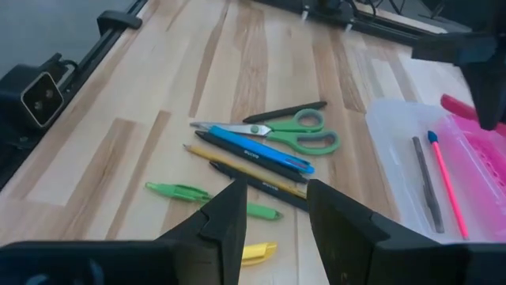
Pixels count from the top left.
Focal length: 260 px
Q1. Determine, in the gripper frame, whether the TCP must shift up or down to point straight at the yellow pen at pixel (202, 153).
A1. down

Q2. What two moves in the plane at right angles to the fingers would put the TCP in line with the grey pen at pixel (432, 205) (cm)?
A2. right 21.4 cm / down 12.7 cm

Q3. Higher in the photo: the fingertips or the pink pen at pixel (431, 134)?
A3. the pink pen at pixel (431, 134)

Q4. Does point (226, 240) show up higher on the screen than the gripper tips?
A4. nope

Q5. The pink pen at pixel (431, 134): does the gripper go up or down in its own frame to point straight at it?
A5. down

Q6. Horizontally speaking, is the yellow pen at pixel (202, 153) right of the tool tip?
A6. nope

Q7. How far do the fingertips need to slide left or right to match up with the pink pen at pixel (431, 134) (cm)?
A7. right 26.9 cm

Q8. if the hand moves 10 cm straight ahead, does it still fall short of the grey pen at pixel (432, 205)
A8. yep

